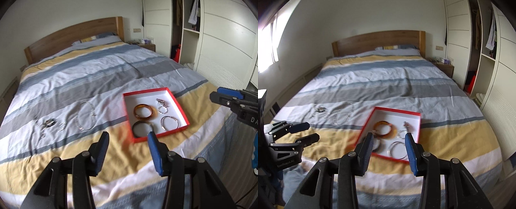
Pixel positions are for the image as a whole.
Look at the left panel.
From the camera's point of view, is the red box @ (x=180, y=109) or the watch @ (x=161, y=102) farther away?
watch
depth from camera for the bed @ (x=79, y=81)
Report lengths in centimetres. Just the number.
60.3
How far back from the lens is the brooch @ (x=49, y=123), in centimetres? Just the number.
36.1
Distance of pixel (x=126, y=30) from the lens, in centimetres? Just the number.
165.8
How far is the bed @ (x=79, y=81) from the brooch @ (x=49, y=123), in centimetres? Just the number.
34.1
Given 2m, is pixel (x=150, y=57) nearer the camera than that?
yes
